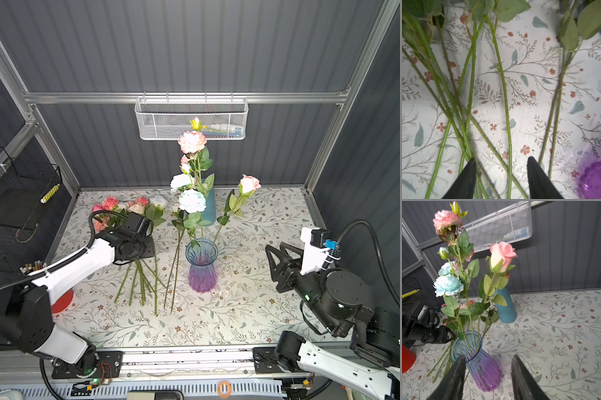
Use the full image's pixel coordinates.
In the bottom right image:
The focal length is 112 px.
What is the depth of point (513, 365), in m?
0.09
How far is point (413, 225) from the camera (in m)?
0.76
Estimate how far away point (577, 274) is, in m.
0.60
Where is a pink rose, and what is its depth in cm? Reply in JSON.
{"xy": [502, 252], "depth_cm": 21.4}
